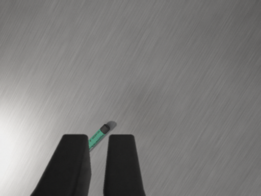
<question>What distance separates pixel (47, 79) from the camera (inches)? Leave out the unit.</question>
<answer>10.6</answer>
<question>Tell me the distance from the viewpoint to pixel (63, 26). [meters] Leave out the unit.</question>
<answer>0.262</answer>
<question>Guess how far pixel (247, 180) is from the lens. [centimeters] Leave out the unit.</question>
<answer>26.7</answer>
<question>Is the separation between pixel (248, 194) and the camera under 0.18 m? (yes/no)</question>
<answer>No.</answer>
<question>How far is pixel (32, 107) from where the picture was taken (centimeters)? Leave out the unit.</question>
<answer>27.2</answer>
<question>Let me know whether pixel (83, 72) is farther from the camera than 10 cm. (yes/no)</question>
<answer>Yes.</answer>
